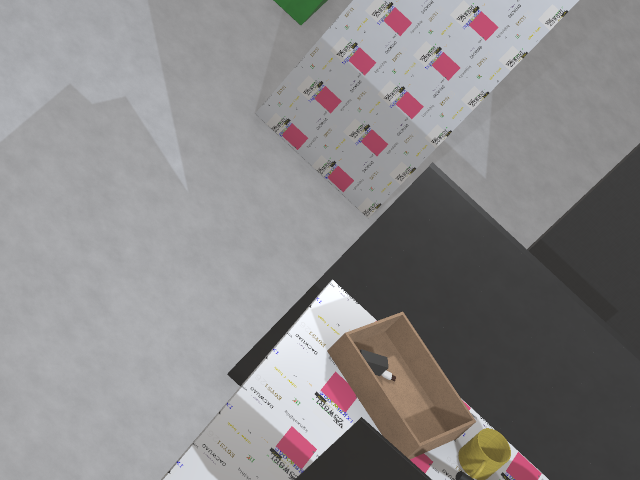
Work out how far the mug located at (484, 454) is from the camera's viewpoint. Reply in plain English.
Maybe 5.04 m.
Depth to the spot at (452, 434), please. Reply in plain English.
It's 5.05 m away.
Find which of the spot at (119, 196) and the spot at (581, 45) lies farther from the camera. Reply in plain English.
The spot at (581, 45).
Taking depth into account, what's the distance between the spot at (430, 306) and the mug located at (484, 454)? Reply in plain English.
Close to 0.57 m.
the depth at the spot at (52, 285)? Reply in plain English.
The spot at (52, 285) sits about 5.75 m away.
